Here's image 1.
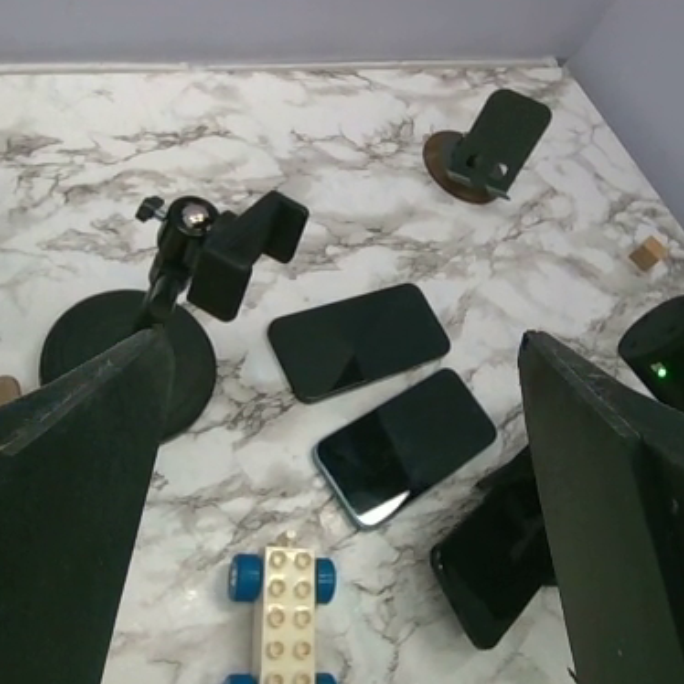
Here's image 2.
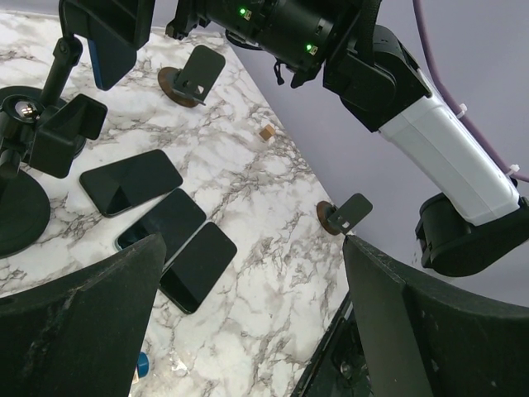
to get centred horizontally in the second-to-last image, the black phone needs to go left.
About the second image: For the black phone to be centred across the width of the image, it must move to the right.
